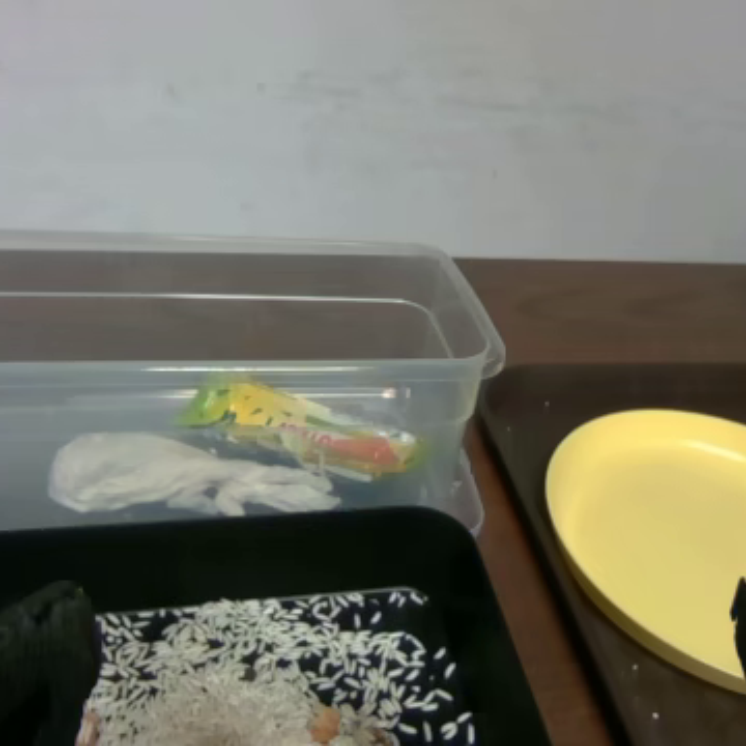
Prompt: Estimate the camera's range to the round yellow-green plate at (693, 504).
Response: 36.1 centimeters

Prompt: Say whether the round yellow-green plate is left of the gripper.
Response: No

